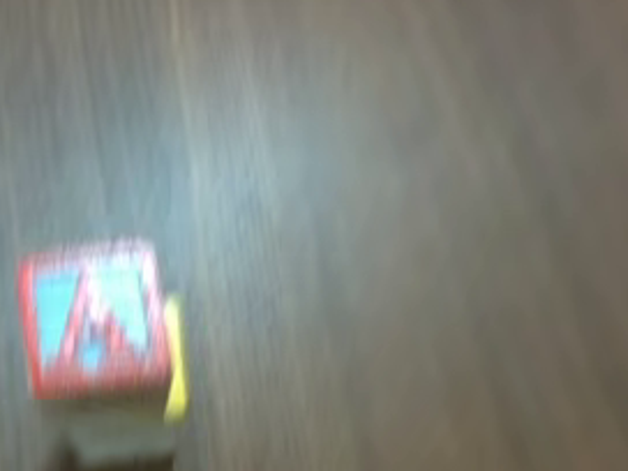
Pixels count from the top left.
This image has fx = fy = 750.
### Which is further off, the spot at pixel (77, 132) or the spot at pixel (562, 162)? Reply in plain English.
The spot at pixel (562, 162) is further away.

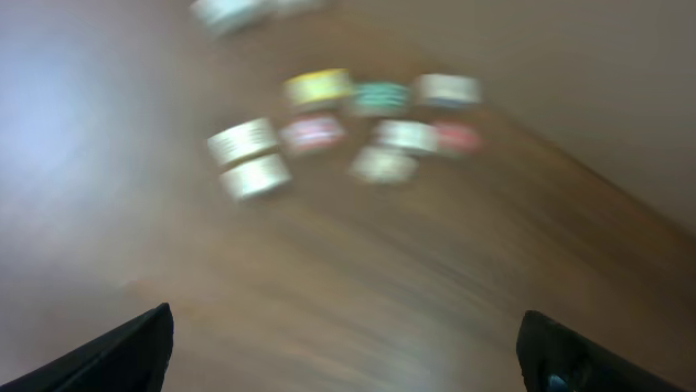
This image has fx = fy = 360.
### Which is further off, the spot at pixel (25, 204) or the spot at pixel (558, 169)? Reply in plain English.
The spot at pixel (558, 169) is further away.

